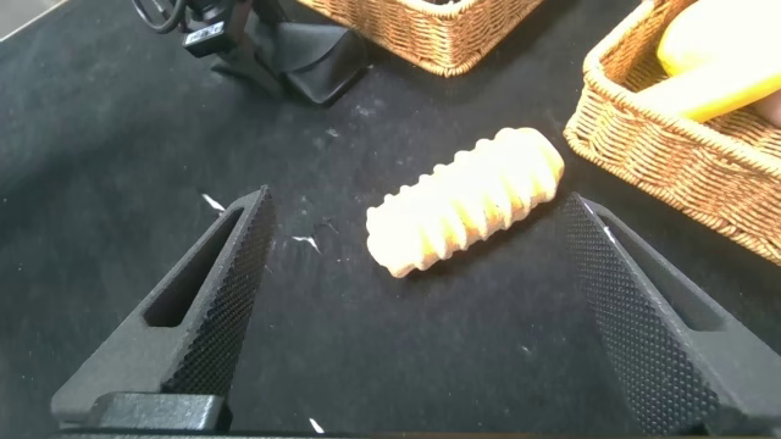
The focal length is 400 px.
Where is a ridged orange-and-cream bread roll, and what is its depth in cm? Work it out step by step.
Pixel: (481, 193)
Opposite edges: (370, 252), (554, 150)
Apparent span = √((554 - 370)² + (252 - 150)²) = 210 px
Physical span ≈ 14.6 cm
Distance = focal length × physical span / apparent span = 400 × 14.6 / 210 = 27.8 cm
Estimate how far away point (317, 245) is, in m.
0.305
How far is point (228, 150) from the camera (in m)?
0.371
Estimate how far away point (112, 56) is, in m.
0.481
